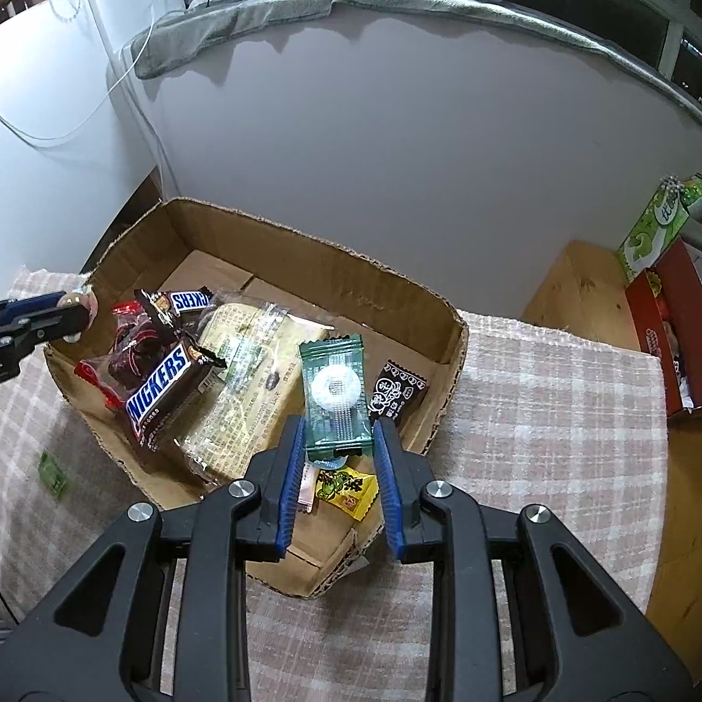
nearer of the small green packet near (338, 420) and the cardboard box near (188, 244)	the small green packet
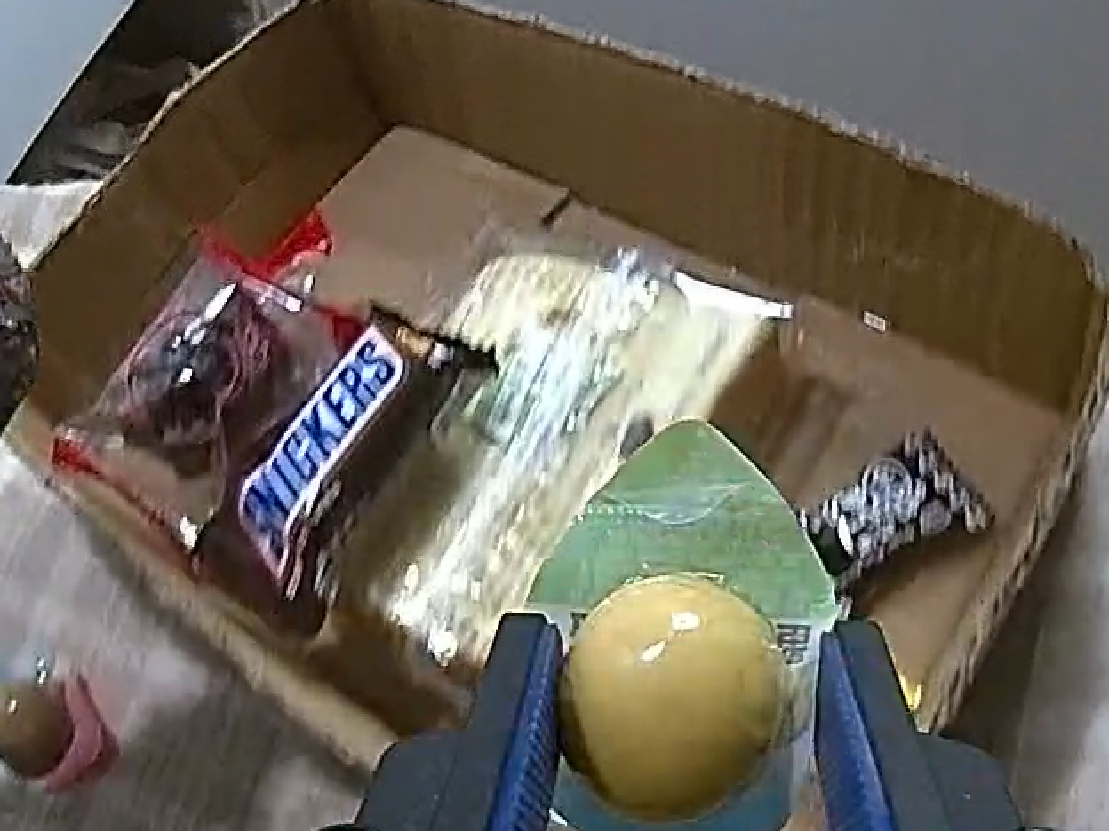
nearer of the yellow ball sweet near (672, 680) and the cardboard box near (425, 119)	the yellow ball sweet
